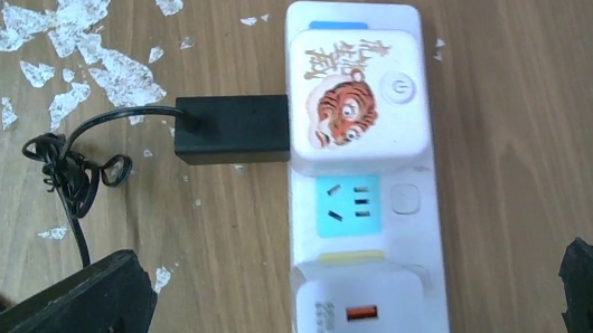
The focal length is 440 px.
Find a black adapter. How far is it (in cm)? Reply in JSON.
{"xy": [242, 129], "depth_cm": 18.8}
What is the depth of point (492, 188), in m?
0.28
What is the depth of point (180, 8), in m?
0.26
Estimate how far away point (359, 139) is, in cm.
17.4
